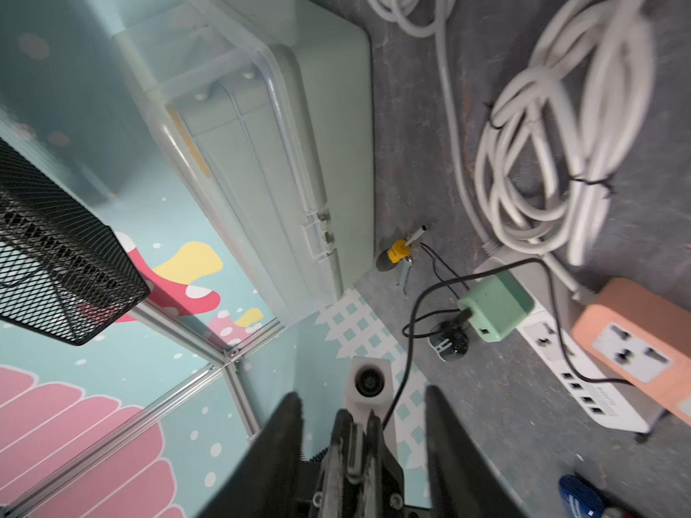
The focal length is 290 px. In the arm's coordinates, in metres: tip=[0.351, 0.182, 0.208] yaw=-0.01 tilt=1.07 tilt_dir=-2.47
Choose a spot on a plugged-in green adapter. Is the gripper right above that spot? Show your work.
Plugged-in green adapter: pixel (497, 305)
Where the gripper would land: (669, 154)
Gap right in the image: about 0.000 m
Gap up in the image: about -0.114 m
Image right, in the arm's axes = (cos(yaw), sin(yaw)) = (cos(-0.01), sin(-0.01)) = (1.000, -0.010)
Image up, in the arm's axes = (-sin(yaw), cos(yaw)) = (0.010, 1.000)
Move = gap right * image right + gap up * image up = 0.000 * (1.000, -0.010) + (-0.114) * (0.010, 1.000) = (-0.001, -0.114) m
Goal = tip + move = (0.351, 0.182) + (-0.001, -0.114) = (0.350, 0.068) m
Length of the move = sqrt((-0.001)^2 + (-0.114)^2) = 0.114 m
Lined up (within 0.02 m)? 0.114 >= 0.02, so no
